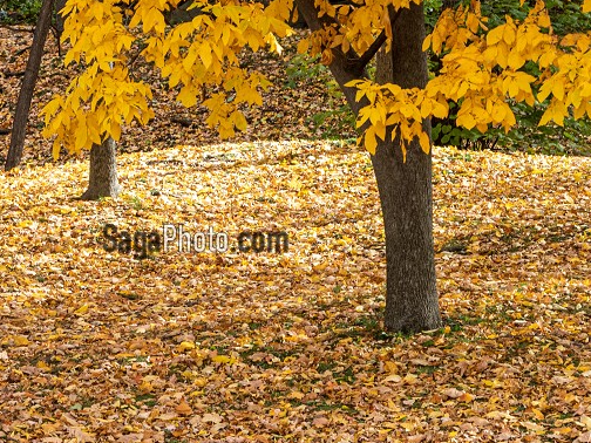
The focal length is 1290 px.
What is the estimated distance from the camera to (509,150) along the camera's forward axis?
20752 mm

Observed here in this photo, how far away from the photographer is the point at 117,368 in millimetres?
10641

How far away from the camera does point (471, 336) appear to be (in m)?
11.0

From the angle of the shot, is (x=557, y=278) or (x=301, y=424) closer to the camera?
(x=301, y=424)

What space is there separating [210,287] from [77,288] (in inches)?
52.6

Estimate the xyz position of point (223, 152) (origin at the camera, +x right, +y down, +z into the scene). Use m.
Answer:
(-1.11, -1.05, 19.81)

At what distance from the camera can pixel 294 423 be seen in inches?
373

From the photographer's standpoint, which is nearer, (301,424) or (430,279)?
(301,424)

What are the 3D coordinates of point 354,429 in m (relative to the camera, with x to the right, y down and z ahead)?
(0.42, 1.49, 9.32)

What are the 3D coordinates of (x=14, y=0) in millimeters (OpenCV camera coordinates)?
(-6695, -5271, 30517)

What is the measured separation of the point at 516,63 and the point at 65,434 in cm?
407

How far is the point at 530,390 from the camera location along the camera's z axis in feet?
32.2

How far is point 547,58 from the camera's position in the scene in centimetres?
831

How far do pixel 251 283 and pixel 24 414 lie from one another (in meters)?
3.93

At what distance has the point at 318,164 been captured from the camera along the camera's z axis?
18534mm

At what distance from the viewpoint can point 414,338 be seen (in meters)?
11.0

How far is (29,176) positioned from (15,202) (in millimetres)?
2063

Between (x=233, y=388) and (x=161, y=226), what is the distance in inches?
201

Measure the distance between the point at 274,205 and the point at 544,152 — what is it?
6.27 m

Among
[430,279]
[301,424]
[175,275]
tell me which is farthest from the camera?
[175,275]

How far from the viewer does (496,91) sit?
8.38 m

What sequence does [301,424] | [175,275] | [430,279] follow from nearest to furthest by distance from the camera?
[301,424] → [430,279] → [175,275]
